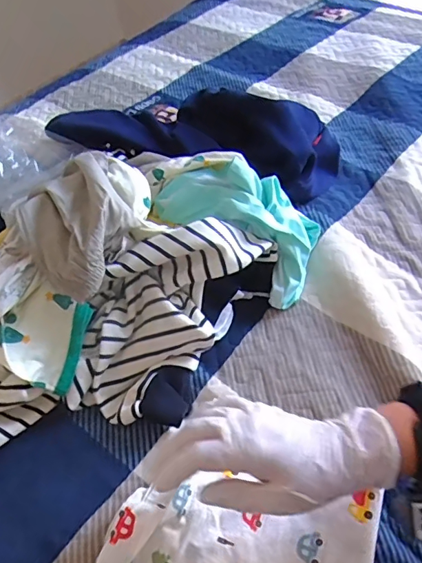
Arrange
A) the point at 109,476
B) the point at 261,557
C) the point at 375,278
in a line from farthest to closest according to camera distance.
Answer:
the point at 375,278
the point at 109,476
the point at 261,557

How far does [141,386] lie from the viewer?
501 millimetres

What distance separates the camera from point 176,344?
502 millimetres

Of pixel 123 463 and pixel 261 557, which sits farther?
pixel 123 463

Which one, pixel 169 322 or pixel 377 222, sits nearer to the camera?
pixel 169 322

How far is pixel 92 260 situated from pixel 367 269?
1.136 feet

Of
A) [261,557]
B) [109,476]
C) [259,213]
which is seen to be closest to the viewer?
[261,557]

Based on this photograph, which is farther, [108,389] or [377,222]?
[377,222]

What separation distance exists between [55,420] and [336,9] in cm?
107.3

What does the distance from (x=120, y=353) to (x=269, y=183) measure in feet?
0.901

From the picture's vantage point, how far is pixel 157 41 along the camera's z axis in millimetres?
1046

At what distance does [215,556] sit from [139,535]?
68 millimetres

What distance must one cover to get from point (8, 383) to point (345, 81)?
78.7 cm

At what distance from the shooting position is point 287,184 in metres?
0.615

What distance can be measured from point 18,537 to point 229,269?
1.068 feet

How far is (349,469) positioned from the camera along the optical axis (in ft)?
1.130

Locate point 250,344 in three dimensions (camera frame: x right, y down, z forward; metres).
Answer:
(0.046, 0.074, 0.555)

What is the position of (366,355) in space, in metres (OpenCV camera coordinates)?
(0.176, 0.083, 0.532)

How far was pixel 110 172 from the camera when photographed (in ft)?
1.819

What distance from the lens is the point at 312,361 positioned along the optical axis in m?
0.537

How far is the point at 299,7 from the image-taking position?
3.591ft

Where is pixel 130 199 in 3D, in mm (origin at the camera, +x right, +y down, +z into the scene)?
(-93, -95, 534)

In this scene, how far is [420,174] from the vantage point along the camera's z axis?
0.720m
